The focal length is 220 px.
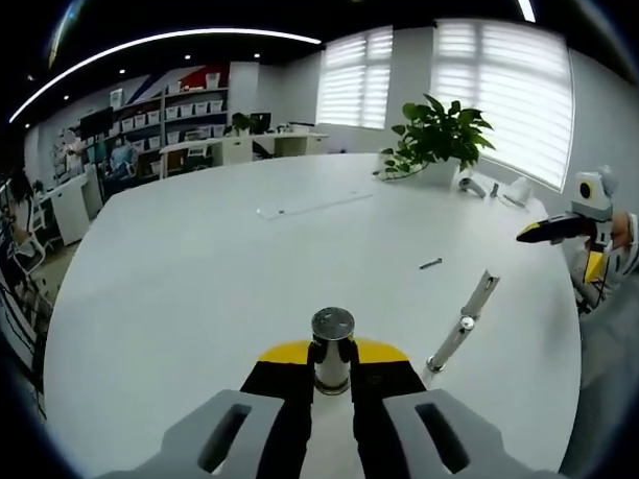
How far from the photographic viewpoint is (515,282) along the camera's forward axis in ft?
0.845

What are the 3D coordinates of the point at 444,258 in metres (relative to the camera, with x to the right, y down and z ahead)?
(0.200, 0.029, 0.315)

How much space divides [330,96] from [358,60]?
3.021ft

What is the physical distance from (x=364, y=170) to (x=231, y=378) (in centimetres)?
81.5

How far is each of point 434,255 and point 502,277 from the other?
0.439 ft

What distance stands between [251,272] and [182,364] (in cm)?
14.3

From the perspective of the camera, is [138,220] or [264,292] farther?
[138,220]

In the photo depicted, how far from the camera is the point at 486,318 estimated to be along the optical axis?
20.0 centimetres

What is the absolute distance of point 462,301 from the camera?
230mm

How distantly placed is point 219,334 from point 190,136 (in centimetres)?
493.0

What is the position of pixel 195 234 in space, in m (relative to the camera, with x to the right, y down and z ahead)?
(-0.214, -0.010, 0.340)

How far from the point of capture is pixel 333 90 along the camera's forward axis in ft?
10.872

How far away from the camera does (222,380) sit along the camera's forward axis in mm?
142

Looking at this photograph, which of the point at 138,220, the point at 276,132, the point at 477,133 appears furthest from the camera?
the point at 276,132

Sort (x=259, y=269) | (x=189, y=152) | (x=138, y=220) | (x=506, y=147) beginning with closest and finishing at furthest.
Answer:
(x=259, y=269) < (x=138, y=220) < (x=506, y=147) < (x=189, y=152)

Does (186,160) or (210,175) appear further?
(186,160)

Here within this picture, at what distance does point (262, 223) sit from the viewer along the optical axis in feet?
1.251

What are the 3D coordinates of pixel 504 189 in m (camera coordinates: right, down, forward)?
(1.158, -0.327, 1.004)

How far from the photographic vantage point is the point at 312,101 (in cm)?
383.5

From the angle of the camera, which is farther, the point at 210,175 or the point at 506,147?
the point at 506,147

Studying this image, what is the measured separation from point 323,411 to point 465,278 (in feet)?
0.867

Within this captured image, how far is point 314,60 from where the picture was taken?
11.269 feet

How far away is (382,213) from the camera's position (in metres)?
0.455
